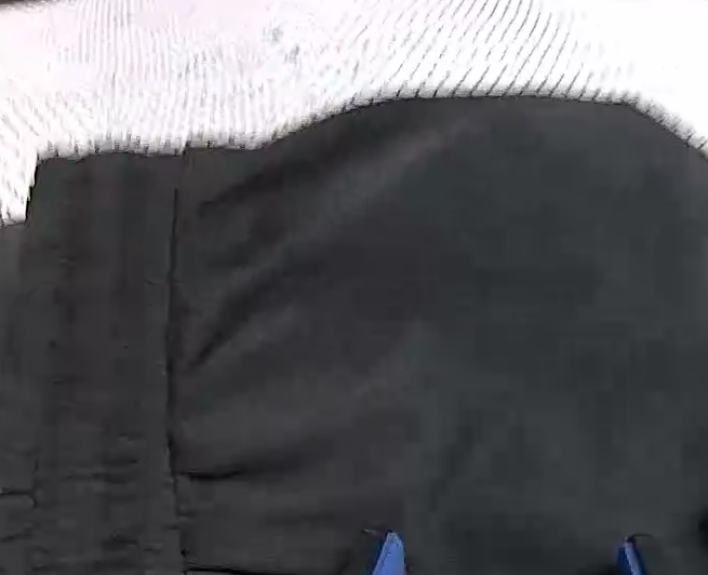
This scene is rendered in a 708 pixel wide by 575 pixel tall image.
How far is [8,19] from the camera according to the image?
470 mm

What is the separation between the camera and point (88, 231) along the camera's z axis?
0.18 metres

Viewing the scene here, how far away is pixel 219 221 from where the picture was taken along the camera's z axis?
18.4 cm

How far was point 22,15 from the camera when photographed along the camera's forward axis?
0.48 metres

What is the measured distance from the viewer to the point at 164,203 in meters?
0.19

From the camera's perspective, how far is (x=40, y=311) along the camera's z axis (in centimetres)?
16.2

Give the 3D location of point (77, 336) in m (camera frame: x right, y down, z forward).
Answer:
(-0.069, 0.010, 0.156)

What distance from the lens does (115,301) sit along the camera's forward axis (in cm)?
16.3

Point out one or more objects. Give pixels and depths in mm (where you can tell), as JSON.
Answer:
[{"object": "gathered waistband", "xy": [105, 403], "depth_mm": 143}, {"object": "white textured mattress", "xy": [202, 57]}]

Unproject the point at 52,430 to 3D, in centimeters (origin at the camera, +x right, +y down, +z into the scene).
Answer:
(-6.9, 2.9, 13.8)

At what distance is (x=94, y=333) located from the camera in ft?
0.51
